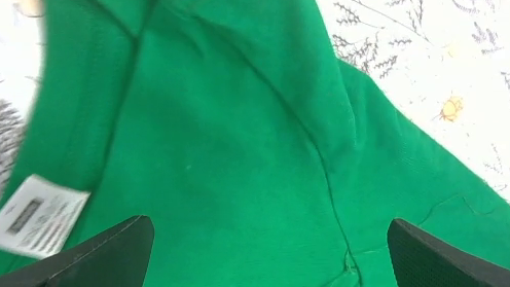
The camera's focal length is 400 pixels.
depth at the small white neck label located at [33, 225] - 0.159 metres
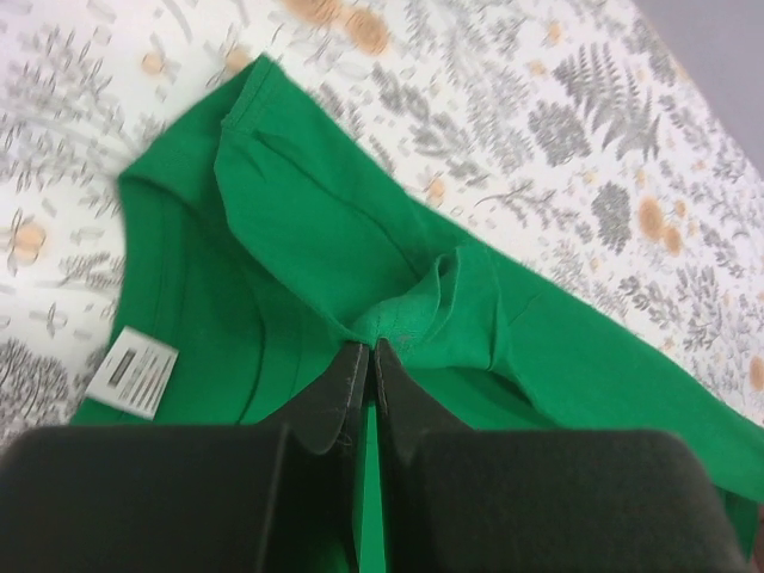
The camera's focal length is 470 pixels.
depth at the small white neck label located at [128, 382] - 0.201 metres
